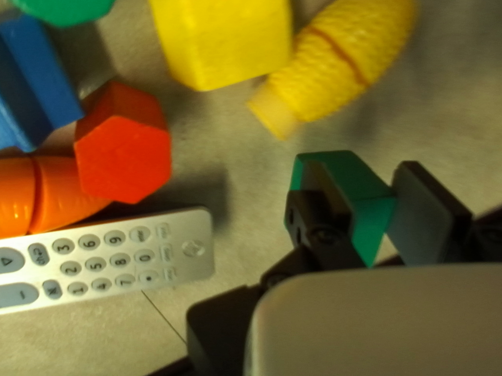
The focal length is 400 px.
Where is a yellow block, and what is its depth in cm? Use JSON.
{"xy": [221, 12], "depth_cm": 14.3}
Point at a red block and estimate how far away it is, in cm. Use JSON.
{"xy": [121, 146], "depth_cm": 15.0}
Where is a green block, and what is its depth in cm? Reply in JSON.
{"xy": [369, 195], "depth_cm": 15.6}
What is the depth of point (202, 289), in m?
0.262
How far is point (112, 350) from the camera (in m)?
0.274
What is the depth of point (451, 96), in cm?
22.1
